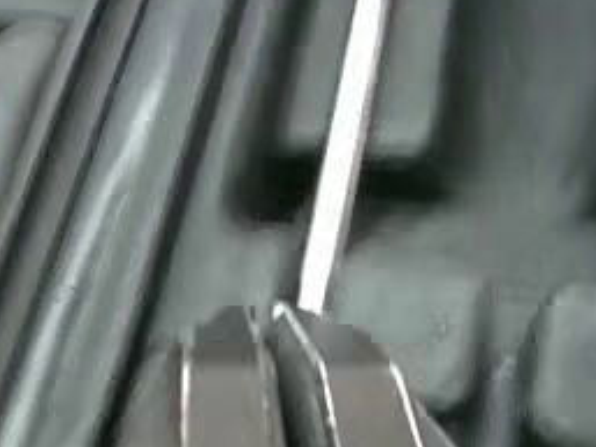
distant one of the point at 237,415, the point at 128,142 = point at 128,142
larger camera distance the point at 56,404 or the point at 395,98 = point at 395,98
the point at 205,214 camera range (millimetres) = 113
range to the point at 492,144 (millimetres) = 133
